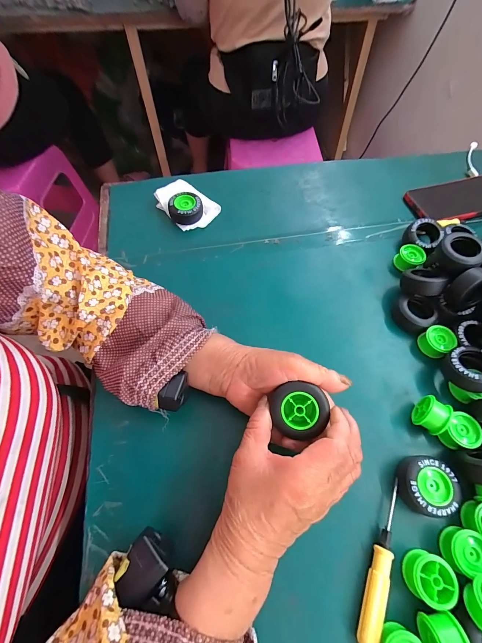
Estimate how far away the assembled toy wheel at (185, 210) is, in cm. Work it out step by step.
Endpoints: (167, 209), (203, 209)
Physical size ≈ 5.2 cm
Size in the image = 203 − 167 = 36 px
Focal length ≈ 290 px
Distance from the camera = focal length × physical size / size in the image = 290 × 5.2 / 36 = 41.9 cm
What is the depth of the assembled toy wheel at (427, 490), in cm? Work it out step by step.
Endpoints: (397, 486), (460, 487)
Physical size ≈ 5.9 cm
Size in the image = √((460 − 397)² + (487 − 486)²) = 63 px
Distance from the camera = focal length × physical size / size in the image = 290 × 5.9 / 63 = 27.2 cm
